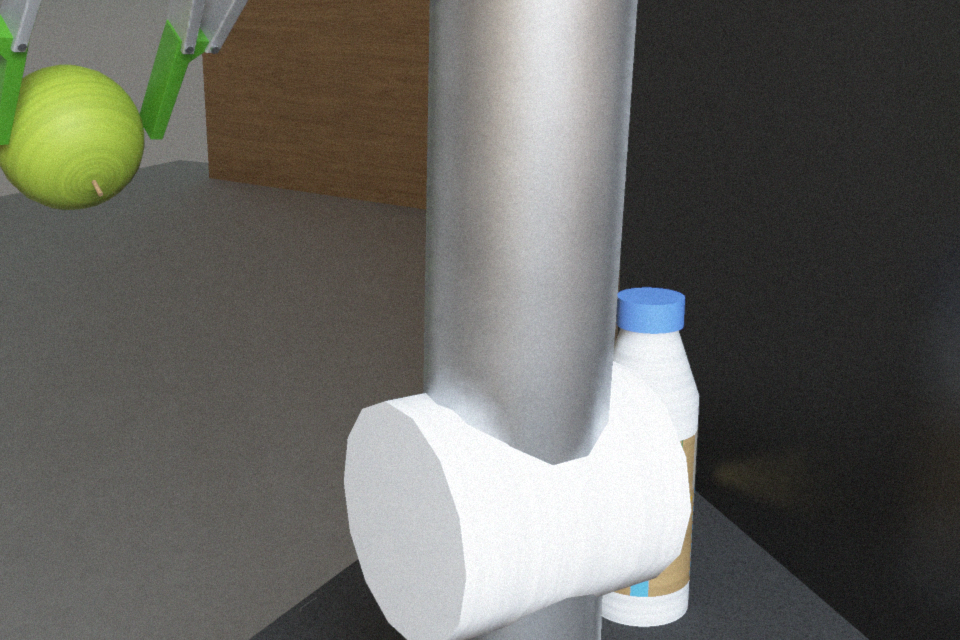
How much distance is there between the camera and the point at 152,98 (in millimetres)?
694

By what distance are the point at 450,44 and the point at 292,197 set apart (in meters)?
5.615

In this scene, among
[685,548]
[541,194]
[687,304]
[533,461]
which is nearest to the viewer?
[541,194]

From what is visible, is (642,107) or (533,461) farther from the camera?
(642,107)

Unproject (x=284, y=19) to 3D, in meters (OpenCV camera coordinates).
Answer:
(-0.897, -1.379, 5.790)

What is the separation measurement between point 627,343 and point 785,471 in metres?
0.130

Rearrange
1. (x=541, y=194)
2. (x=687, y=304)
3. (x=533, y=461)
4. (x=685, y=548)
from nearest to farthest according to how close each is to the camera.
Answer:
(x=541, y=194), (x=533, y=461), (x=685, y=548), (x=687, y=304)

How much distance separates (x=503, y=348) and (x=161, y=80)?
1.423 feet

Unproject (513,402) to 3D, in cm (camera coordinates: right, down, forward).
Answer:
(0.8, 2.1, 31.5)

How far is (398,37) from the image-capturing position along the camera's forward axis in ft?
17.815

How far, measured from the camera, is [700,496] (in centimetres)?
72.1

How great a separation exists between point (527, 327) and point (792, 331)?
13.15 inches

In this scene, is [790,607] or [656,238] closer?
[790,607]

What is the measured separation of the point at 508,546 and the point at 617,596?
284mm

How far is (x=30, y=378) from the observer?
10.922 ft

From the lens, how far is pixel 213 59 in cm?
611.7

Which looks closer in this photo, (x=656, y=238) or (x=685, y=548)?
(x=685, y=548)

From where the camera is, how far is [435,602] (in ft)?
1.057

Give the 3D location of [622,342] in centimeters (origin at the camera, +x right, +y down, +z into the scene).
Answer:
(6.3, 1.0, 56.1)

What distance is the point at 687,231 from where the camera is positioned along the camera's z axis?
712 mm

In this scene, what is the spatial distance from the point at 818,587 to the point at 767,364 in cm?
11.2

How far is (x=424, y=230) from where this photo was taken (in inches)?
202.09

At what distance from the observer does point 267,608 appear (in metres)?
2.161
